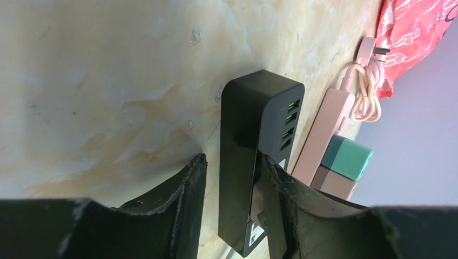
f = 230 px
Sliding a ruler held flat across the picture from its bottom edge upward, which of the green block at column 347, row 156 or the pink adapter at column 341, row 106 does the ruler reach first?
The green block.

If I rotate the picture 270 degrees clockwise, is the gripper below or above the pink adapter?
Below.

If the photo were a map with north at the top, would the green block at column 347, row 156 be south of the pink adapter?
Yes.

